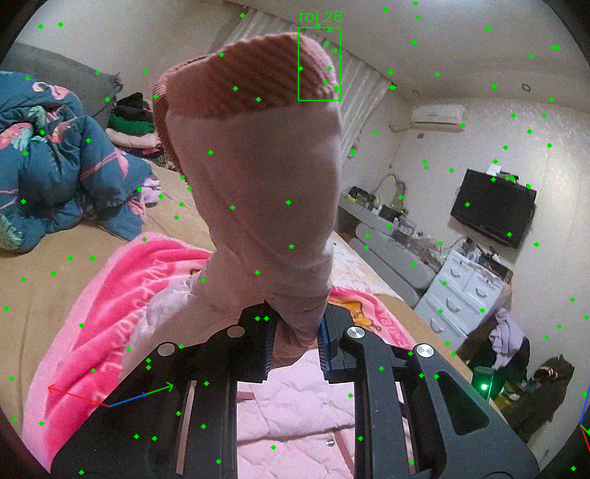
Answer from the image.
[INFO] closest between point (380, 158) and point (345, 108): point (345, 108)
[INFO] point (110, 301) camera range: 33 cm
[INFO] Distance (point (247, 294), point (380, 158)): 340 cm
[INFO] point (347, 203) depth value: 295 cm
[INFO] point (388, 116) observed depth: 280 cm
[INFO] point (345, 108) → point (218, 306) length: 307 cm
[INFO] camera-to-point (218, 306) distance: 12 cm
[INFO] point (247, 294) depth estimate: 10 cm
